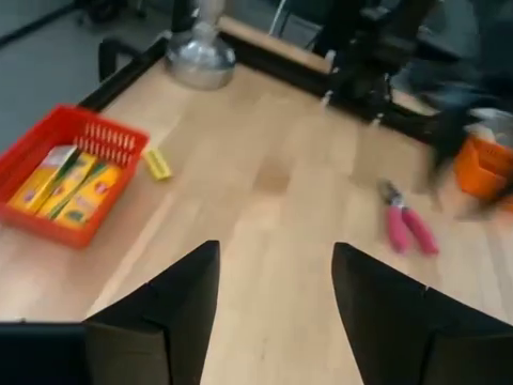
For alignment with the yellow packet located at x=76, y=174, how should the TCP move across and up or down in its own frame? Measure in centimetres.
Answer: 20.0 cm left, then 5.6 cm down
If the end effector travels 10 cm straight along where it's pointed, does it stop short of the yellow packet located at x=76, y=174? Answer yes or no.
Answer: Yes
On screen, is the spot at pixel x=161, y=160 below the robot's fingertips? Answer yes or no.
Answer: No
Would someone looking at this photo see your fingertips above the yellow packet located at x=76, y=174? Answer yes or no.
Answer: No
